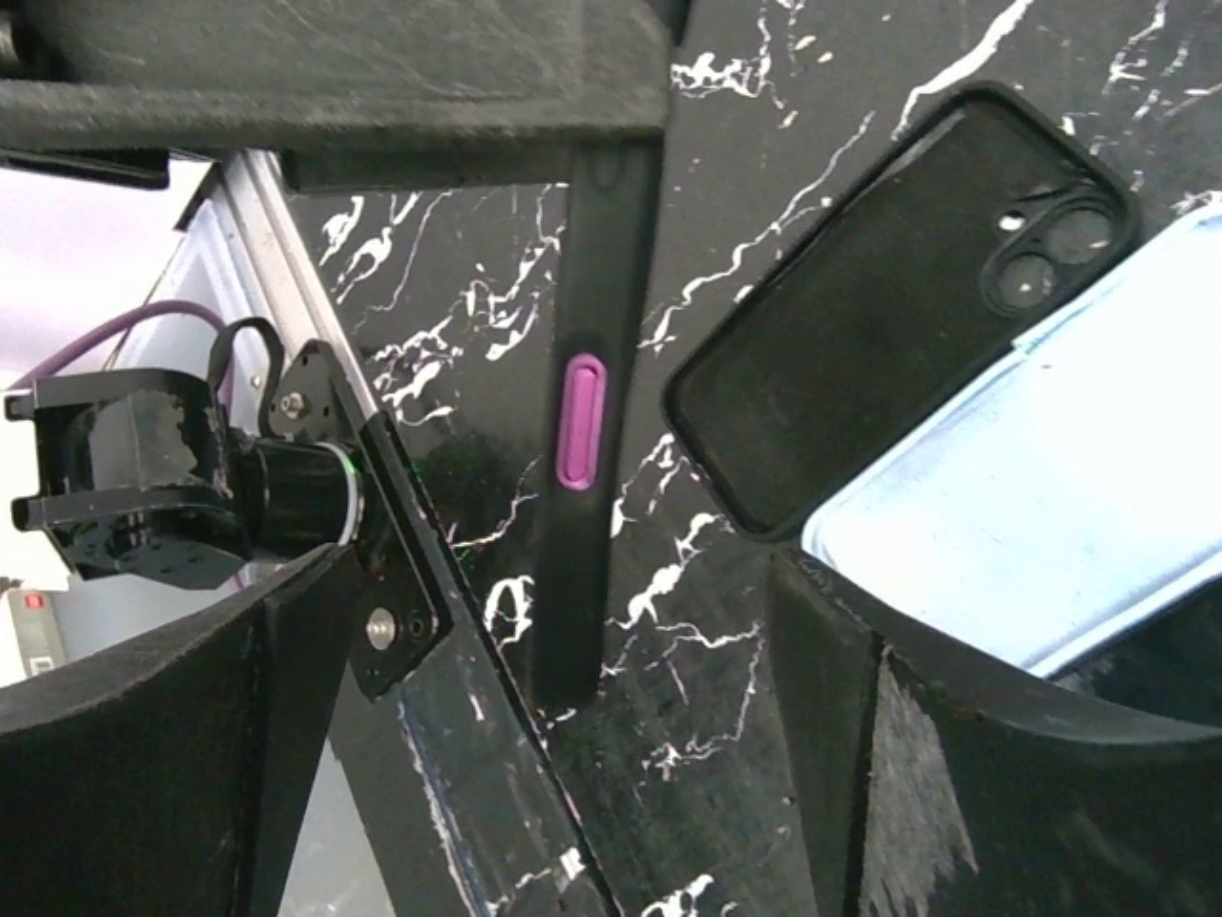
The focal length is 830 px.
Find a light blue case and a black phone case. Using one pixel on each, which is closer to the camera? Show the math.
Light blue case: pixel (1072, 497), depth ~ 22.6 cm
Black phone case: pixel (869, 325), depth ~ 26.8 cm
Compare the depths: 22.6 < 26.8
Closer: light blue case
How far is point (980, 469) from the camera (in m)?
0.241
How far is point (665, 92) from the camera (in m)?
0.099
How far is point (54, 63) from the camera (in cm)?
9.0
